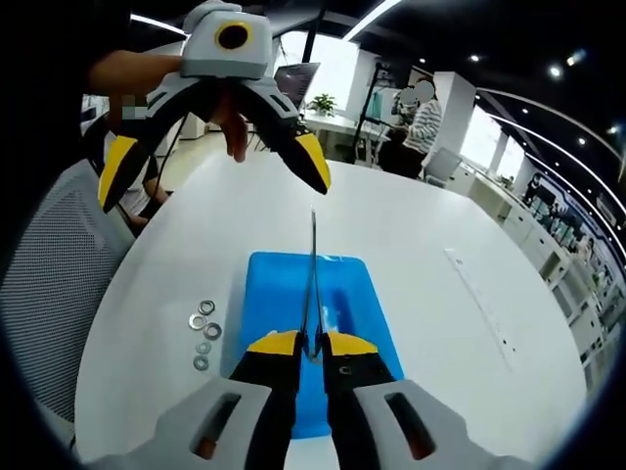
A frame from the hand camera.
### For this photo, is the surface at (307, 192) or the surface at (481, 202) closer to the camera?
the surface at (307, 192)

### How much further from the camera does the surface at (473, 184) appear to be than the surface at (335, 351)?
211.3 cm

### How long would a straight line from the surface at (307, 192) to the surface at (481, 202) be?
304.6 cm

### Does the gap between the lens and the surface at (257, 236) exceed 40 cm?
no

